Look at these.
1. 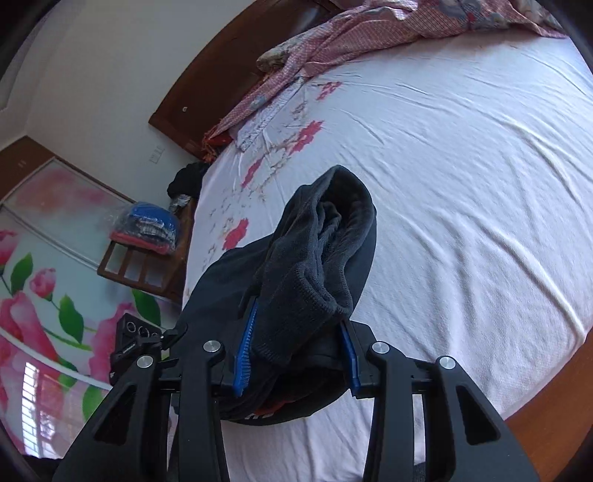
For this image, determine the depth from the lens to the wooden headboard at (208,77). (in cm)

127.5 cm

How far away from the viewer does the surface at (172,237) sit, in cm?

123.6 cm

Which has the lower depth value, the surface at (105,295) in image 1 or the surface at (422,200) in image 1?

the surface at (422,200) in image 1

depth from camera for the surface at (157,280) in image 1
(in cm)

121.1 cm

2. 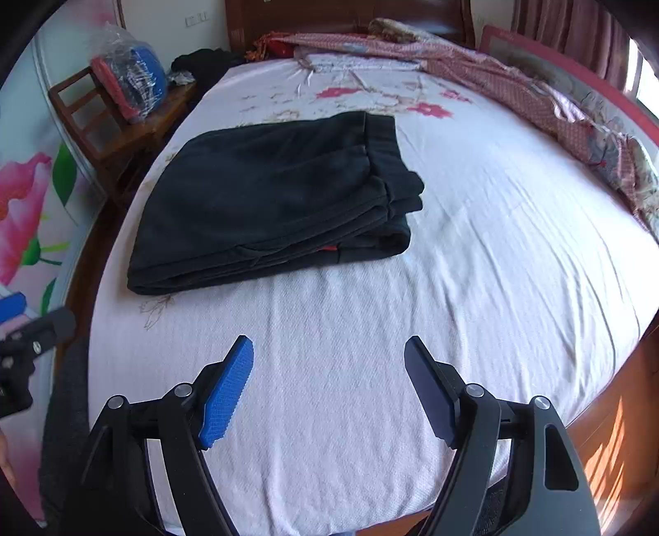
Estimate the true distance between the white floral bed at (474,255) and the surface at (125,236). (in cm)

42.2 cm

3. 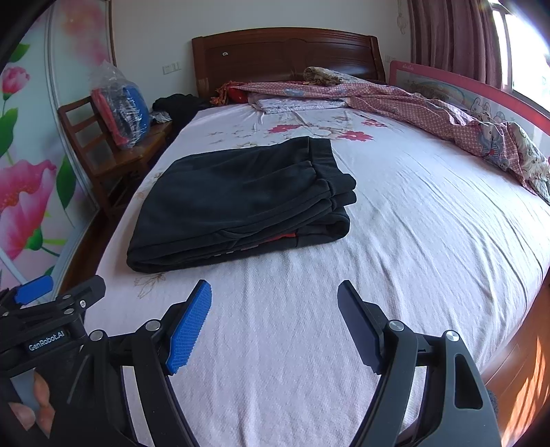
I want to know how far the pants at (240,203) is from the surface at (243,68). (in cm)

169.3 cm

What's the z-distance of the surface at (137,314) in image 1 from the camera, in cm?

118.0 cm

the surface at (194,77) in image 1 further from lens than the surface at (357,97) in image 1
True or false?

true

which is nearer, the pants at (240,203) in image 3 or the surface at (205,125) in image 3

the pants at (240,203) in image 3

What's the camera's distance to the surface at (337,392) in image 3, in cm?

12.9 cm

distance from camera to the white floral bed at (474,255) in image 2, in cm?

22.2 cm

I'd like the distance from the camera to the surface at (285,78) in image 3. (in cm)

144.0 cm

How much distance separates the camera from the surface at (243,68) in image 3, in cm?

133.4 cm

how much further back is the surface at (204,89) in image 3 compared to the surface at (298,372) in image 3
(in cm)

120.4 cm

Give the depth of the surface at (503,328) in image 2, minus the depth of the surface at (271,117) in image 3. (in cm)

-56.8 cm

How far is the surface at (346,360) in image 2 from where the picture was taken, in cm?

17.9 cm

